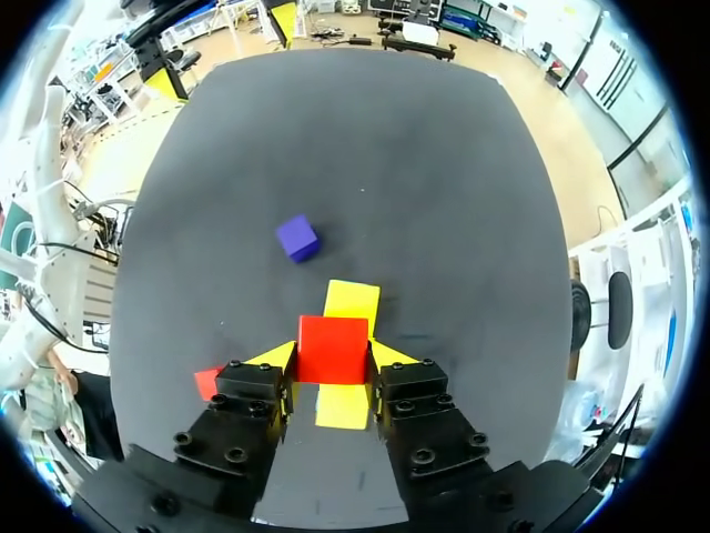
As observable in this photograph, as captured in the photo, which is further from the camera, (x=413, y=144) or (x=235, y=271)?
(x=413, y=144)

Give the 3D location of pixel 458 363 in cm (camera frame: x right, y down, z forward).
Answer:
(12.0, 10.6, 20.0)

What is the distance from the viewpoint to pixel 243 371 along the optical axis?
7.3 cm

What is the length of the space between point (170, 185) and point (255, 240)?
184 mm

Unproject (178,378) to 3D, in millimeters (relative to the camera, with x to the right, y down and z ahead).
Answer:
(-190, 140, 200)

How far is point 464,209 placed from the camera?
9.52 inches

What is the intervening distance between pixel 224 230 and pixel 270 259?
69mm

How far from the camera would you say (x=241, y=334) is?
8.43 inches

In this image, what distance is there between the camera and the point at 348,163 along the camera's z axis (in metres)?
0.260

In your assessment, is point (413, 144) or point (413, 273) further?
point (413, 144)

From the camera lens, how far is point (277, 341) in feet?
0.696

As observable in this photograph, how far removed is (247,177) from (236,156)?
46 millimetres

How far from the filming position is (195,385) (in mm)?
199

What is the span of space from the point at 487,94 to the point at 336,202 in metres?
0.392

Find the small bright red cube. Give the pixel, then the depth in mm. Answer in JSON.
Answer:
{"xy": [334, 348], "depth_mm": 101}

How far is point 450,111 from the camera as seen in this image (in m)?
0.285

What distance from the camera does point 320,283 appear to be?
0.226 meters

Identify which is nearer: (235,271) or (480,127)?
(235,271)
